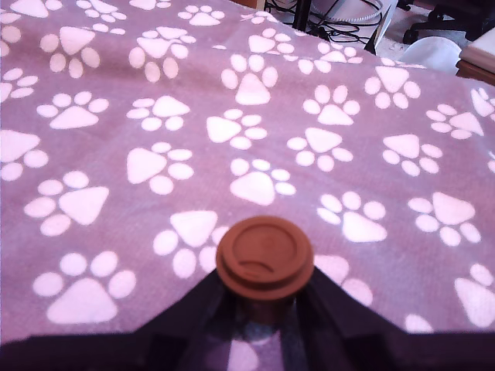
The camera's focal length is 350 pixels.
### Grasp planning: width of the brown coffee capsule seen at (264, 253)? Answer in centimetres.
I'd say 2.7 centimetres.

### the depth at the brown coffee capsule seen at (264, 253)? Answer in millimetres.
Its depth is about 106 millimetres.

